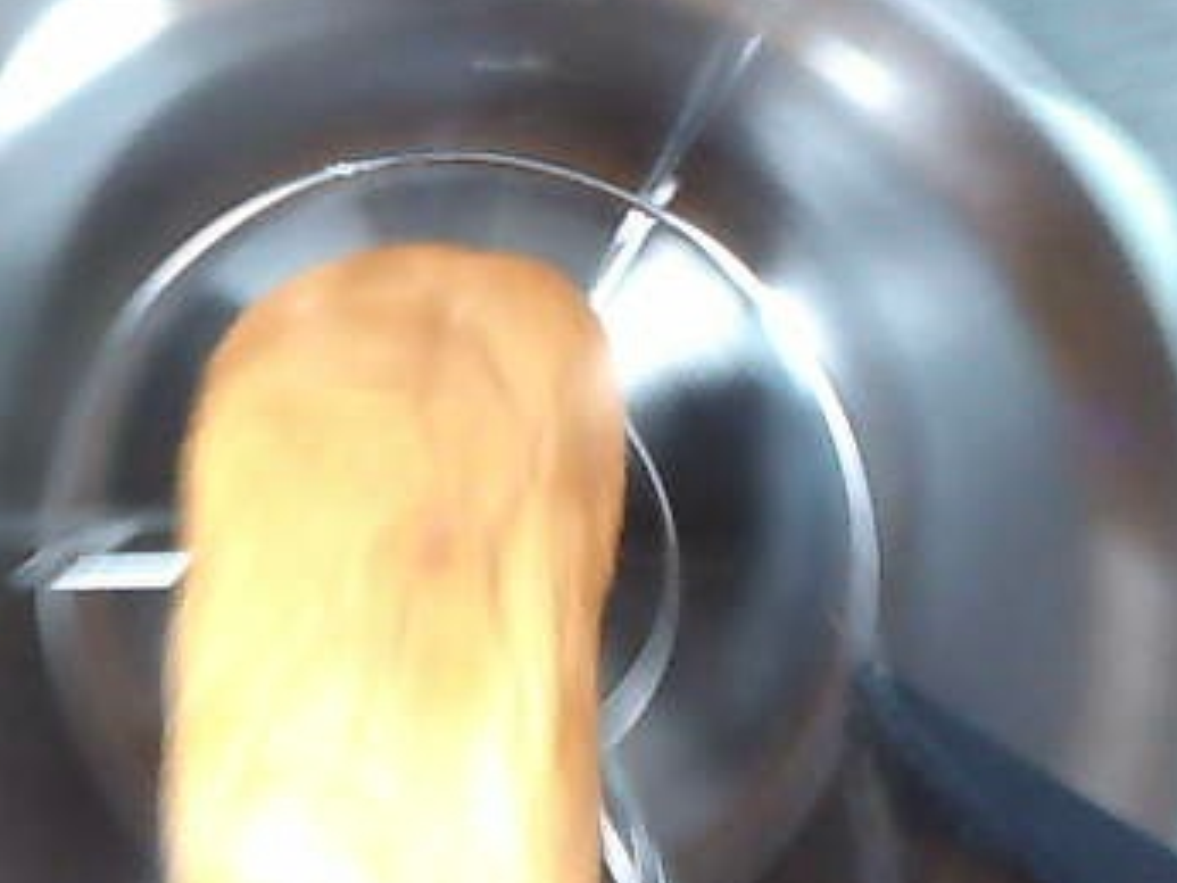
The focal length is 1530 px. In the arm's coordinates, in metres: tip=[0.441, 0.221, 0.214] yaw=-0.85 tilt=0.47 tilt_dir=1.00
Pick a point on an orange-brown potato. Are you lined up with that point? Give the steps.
Orange-brown potato: at (390, 652)
Spot straight below the gripper: (462, 669)
Error right in the image ≈ -0.007 m
Error up in the image ≈ 0.002 m
Image right, in the arm's axes = (cos(yaw), sin(yaw)) = (cos(-0.85), sin(-0.85)) = (0.660, -0.751)
Image up, in the arm's axes = (-sin(yaw), cos(yaw)) = (0.751, 0.660)
Move = error right * image right + error up * image up = -0.007 * (0.660, -0.751) + 0.002 * (0.751, 0.660) = (-0.003, 0.007) m
New position = tip + move = (0.441, 0.221) + (-0.003, 0.007) = (0.438, 0.228) m
Distance to move = sqrt((-0.003)^2 + 0.007^2) = 0.008 m
Lined up (within 0.02 m)? 0.008 < 0.02, so yes
